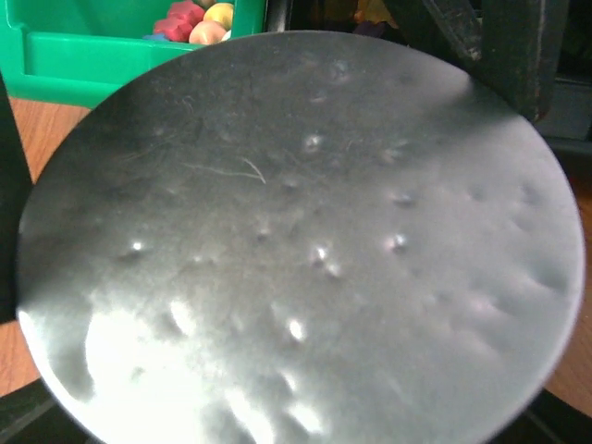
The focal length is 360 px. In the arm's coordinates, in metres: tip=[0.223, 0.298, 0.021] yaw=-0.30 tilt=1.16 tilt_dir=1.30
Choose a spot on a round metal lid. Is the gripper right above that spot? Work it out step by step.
Round metal lid: pixel (302, 238)
Going straight down, the gripper lands at: (300, 349)
Error right in the picture ≈ 0.005 m
Error up in the picture ≈ -0.007 m (measured parallel to the ground, though from here the point appears above the landing spot)
Picture right, in the arm's axes = (cos(yaw), sin(yaw)) = (cos(-0.30), sin(-0.30)) = (0.955, -0.296)
Picture up, in the arm's axes = (-sin(yaw), cos(yaw)) = (0.296, 0.955)
Move = error right × picture right + error up × picture up = 0.005 × (0.955, -0.296) + (-0.007) × (0.296, 0.955) = (0.003, -0.008) m
New position = tip + move = (0.223, 0.298) + (0.003, -0.008) = (0.226, 0.290) m
Length of the move = √(0.003² + (-0.008)²) = 0.009 m
Lined up (within 0.02 m)? 0.009 < 0.02, so yes
